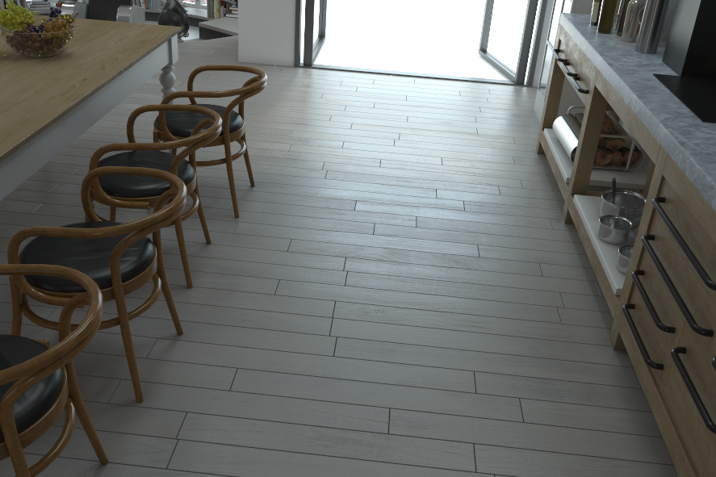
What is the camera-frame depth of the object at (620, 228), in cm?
345.2
